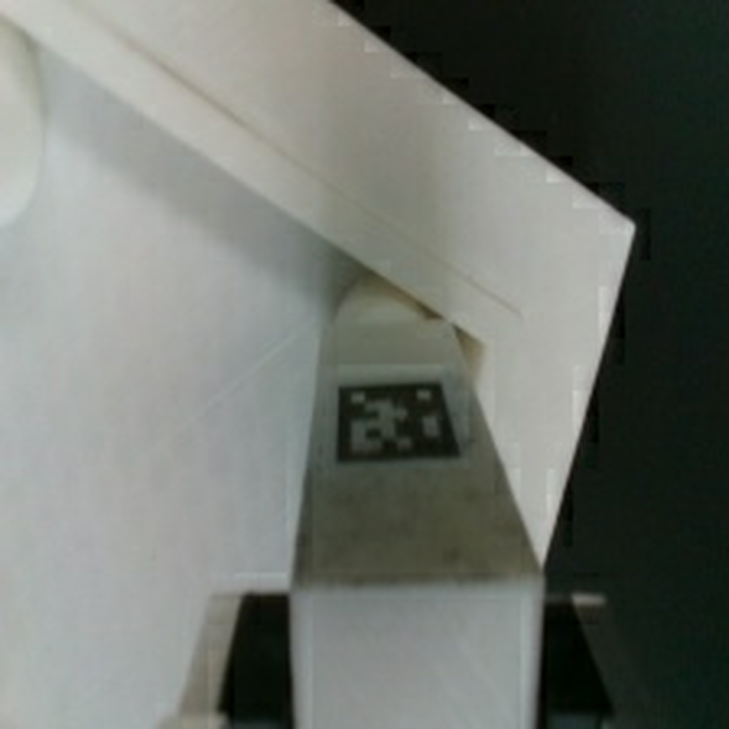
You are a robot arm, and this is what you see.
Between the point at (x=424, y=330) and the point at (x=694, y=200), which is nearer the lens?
The point at (x=424, y=330).
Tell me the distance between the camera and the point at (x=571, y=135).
Around 14.1 centimeters.
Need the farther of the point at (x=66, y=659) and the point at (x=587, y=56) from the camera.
The point at (x=66, y=659).
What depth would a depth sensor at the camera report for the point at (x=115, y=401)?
Around 14.8 centimeters.
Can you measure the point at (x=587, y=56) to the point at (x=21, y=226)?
Around 15.5 centimeters.
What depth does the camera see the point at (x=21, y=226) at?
Around 14.0 centimeters.
